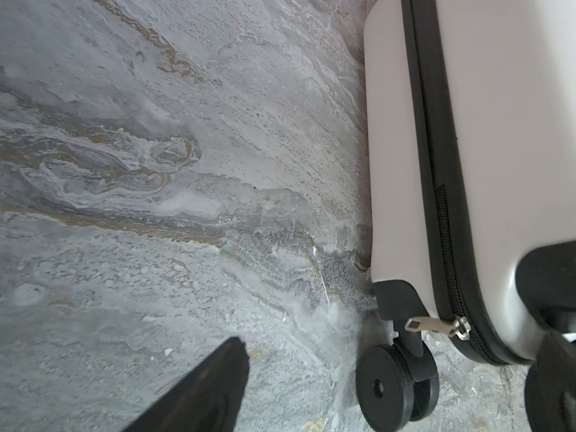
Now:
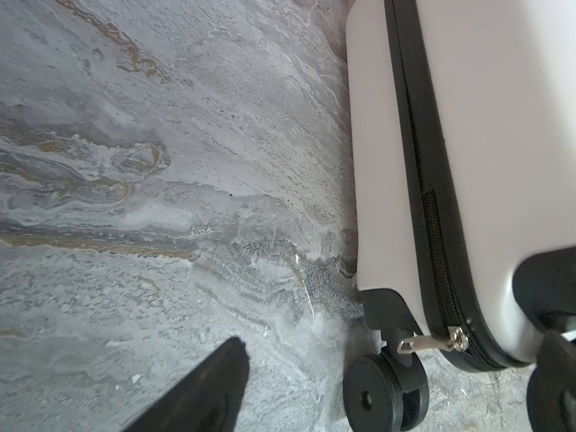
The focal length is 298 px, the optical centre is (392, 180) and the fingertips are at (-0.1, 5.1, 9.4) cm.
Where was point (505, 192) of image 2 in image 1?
[514, 187]
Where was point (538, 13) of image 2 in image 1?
[548, 16]
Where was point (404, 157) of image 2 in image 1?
[418, 154]
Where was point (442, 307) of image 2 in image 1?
[450, 298]
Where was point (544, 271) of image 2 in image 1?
[546, 264]
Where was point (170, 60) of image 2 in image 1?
[202, 62]
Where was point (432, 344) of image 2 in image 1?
[438, 326]
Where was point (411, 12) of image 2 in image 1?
[430, 17]
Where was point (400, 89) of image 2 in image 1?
[416, 90]
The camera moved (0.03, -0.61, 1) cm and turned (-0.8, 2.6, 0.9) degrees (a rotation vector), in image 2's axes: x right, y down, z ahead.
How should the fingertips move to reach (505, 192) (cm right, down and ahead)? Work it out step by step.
Same point in image 1: (514, 187)
Lens distortion: small
Corrected for the turn = (514, 187) rotated by (0.8, -2.6, -0.9) degrees = (499, 181)
Shift in y = 181 - 192 = -11 px
Pixels from centre = 181 - 180 = 1 px
Depth = (focal length × move down - pixels from centre × move ahead) / shift = (298 × (-0.61) - 1 × 1) / (-11) = (-181.78 - 1) / (-11) = -182.78 / (-11) = 16.6 cm
Right of the camera = (x - centre x) × depth / focal length = (505 - 392) × 16.6 / 298 = 6.3 cm
Down from the camera = (y - centre y) × depth / focal length = (192 - 180) × 16.6 / 298 = 0.7 cm
From the fingertips = (right, down, depth) - fingertips = (6.3, 0.7, 16.6) - (-0.1, 5.1, 9.4) = (6.4, -4.4, 7.2) cm
Would closing now pinch that exact spot? no
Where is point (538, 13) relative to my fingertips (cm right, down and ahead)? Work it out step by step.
Same point in image 1: (548, 16)
Lens distortion: small
Corrected for the turn = (548, 16) rotated by (0.8, -2.6, -0.9) degrees = (530, 12)
Shift in x = 530 - 538 = -8 px, too small to triangulate
Estimated depth ≈ 17.6 cm
Right of the camera ≈ 8.7 cm
Down from the camera ≈ -9.3 cm
From the fingertips = (right, down, depth) - fingertips = (8.7, -9.3, 17.6) - (-0.1, 5.1, 9.4) = (8.8, -14.4, 8.2) cm
Would closing now pinch that exact spot? no
